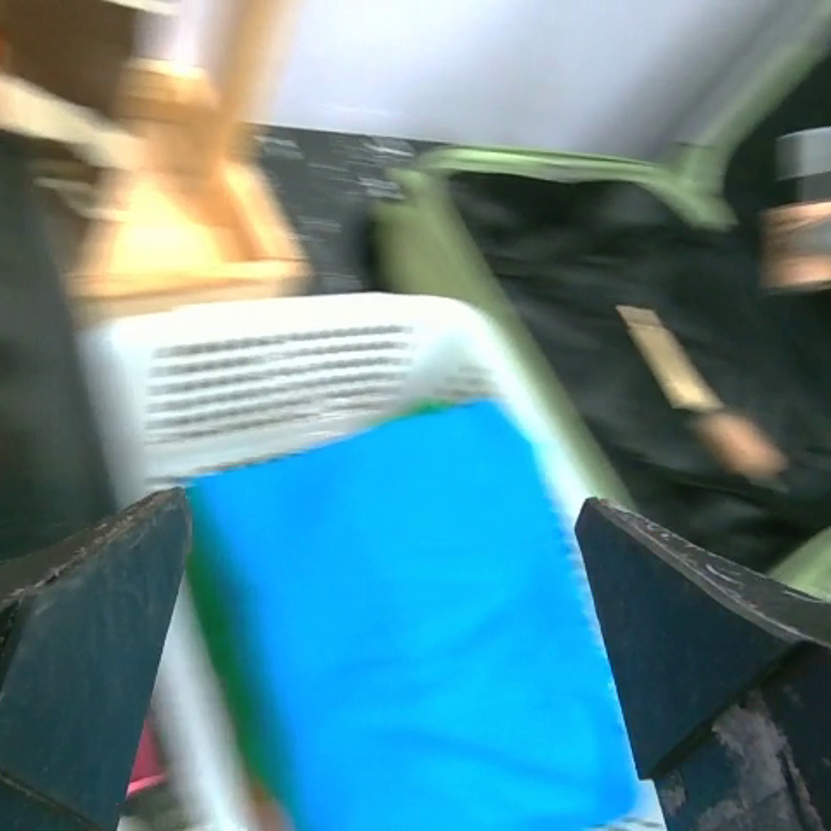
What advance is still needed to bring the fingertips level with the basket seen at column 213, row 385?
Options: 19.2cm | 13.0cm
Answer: 19.2cm
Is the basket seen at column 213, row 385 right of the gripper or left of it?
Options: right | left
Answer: left
